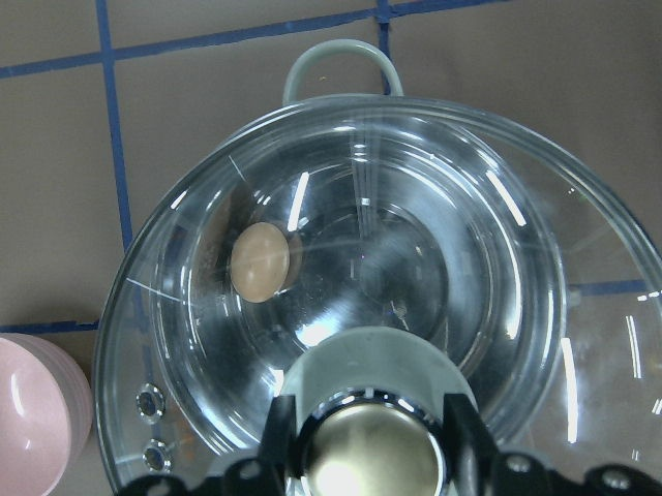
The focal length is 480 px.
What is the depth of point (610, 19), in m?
0.367
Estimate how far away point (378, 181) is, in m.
0.252
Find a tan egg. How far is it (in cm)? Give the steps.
Location: (261, 252)
Opposite edges: (259, 223), (259, 302)
Span in pixels = 302 − 223 = 79 px
Real span ≈ 4.6 cm
Depth = focal length × real span ÷ span in pixels = 480 × 4.6 ÷ 79 = 27.9 cm
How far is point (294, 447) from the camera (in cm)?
14.2
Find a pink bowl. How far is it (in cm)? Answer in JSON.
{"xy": [39, 412], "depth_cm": 43.8}
